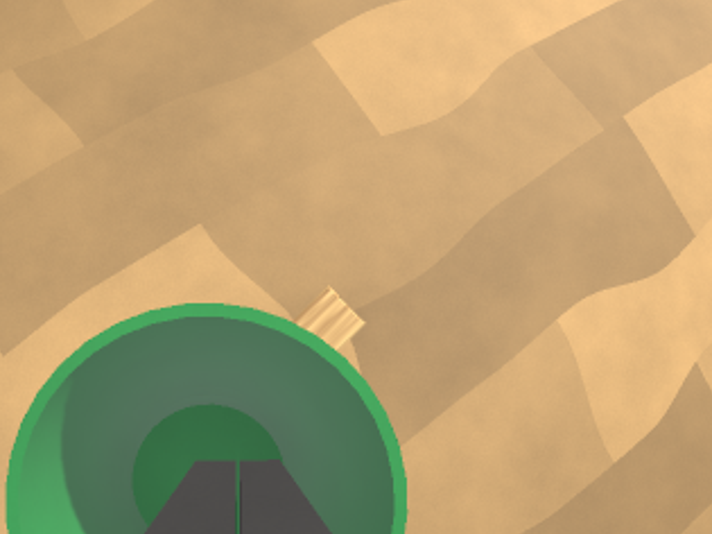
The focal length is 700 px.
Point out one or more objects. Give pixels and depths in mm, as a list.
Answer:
- block (328,320): 233 mm
- cup (177,415): 238 mm

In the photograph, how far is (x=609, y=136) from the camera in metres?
0.311

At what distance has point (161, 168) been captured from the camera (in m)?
0.264

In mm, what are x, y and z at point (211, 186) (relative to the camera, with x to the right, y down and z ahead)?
(-56, -32, 266)

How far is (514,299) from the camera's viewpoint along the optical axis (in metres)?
0.280

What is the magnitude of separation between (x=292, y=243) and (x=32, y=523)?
15.5 centimetres

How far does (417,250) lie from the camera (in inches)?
10.89

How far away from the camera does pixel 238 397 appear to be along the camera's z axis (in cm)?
22.2

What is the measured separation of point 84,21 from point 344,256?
0.500ft

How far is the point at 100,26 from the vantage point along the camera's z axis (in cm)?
27.5

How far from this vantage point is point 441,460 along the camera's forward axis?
258 mm

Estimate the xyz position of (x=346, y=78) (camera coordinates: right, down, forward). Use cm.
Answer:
(-0.2, -8.0, 29.0)

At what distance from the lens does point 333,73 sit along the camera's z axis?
29.0 cm
